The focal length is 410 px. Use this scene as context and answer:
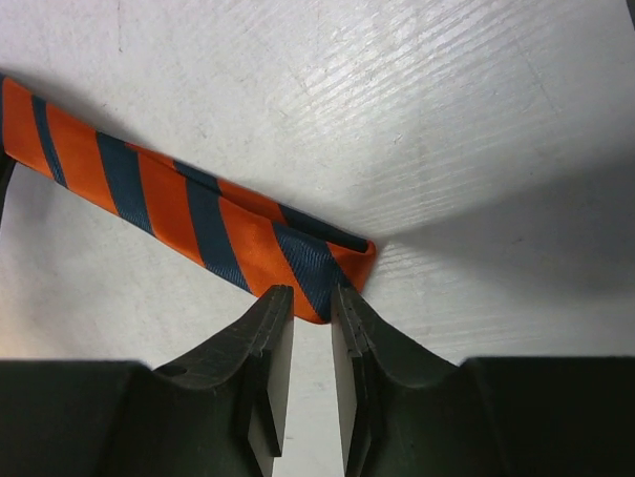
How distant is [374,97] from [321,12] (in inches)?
1.38

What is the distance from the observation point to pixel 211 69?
0.578 ft

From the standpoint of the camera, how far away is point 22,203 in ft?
0.971

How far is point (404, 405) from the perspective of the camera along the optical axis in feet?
0.145

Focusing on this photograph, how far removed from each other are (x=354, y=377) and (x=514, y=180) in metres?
0.094

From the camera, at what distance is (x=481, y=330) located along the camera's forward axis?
0.540 feet

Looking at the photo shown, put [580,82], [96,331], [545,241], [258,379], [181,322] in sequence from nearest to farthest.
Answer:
1. [258,379]
2. [580,82]
3. [545,241]
4. [181,322]
5. [96,331]

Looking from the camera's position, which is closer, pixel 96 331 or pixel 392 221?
pixel 392 221

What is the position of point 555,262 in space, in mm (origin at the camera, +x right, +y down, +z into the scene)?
(82, 8, 142)

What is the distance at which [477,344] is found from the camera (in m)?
0.168

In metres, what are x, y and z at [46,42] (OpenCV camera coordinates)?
(-0.146, -0.105, 0.218)

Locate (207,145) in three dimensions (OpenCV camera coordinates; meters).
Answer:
(-0.052, -0.044, 0.193)

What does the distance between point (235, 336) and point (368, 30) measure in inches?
4.35

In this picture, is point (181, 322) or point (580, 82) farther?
point (181, 322)

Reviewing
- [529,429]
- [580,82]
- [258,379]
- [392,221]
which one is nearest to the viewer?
[529,429]

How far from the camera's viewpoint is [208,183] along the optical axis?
19.8cm

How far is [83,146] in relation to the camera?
0.709 feet

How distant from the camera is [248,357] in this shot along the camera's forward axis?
81 millimetres

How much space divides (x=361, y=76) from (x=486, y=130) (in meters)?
0.047

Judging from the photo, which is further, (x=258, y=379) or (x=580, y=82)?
(x=580, y=82)

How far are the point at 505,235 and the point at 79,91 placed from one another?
0.735ft

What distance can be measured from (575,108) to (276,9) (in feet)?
0.353

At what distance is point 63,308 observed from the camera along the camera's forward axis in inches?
12.95
